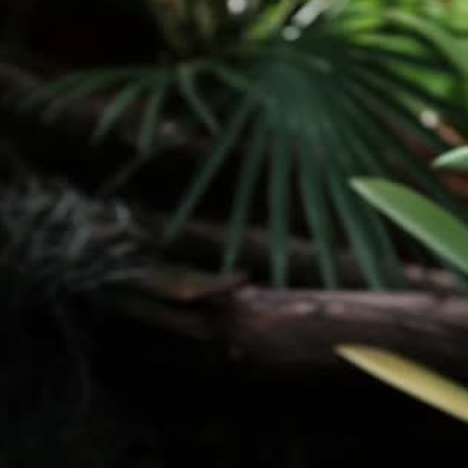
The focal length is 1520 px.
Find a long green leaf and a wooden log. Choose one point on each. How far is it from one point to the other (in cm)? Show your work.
Long green leaf: pixel (315, 189), depth ≈ 73.2 cm
Wooden log: pixel (417, 336), depth ≈ 68.6 cm
Difference across the image ≈ 8.4 cm
Depth difference = 73.2 − 68.6 = 4.6 cm
Straight-line distance = √(difference across the image² + depth difference²) = √(8.4² + 4.6²) = 9.6 cm
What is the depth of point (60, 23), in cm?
94.7
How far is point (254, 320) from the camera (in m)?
0.705
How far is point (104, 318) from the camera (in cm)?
71.5
